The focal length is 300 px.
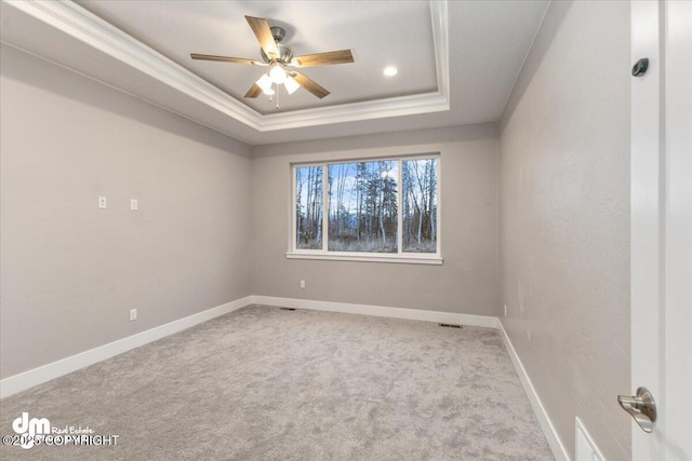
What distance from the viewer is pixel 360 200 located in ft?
14.8

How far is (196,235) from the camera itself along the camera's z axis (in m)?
3.84

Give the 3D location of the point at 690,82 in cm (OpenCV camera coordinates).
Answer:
(61, -26, 53)

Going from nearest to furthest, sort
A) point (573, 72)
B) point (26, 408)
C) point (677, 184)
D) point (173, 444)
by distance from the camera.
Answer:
point (677, 184)
point (573, 72)
point (173, 444)
point (26, 408)

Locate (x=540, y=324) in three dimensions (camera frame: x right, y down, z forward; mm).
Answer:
(1240, 601, 1913)

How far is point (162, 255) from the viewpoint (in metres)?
3.40

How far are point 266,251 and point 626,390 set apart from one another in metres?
4.38

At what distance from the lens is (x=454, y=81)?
8.79 feet

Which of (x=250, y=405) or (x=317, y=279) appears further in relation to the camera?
(x=317, y=279)

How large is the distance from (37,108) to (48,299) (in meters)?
1.53

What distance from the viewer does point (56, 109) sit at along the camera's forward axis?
247cm

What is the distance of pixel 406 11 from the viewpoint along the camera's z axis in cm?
211

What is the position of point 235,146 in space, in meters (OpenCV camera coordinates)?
(-1.66, -1.26, 4.48)

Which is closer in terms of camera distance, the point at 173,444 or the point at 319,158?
the point at 173,444

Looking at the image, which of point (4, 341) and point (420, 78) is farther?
point (420, 78)

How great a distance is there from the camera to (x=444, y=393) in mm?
2242

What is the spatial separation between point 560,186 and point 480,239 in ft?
7.55

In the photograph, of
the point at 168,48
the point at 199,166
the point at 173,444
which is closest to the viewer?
the point at 173,444

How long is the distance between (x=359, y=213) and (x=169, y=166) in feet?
8.31

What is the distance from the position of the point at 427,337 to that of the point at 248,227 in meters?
3.13

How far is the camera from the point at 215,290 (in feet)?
13.6

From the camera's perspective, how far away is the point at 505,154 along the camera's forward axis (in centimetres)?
320

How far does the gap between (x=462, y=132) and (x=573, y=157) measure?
2617 mm
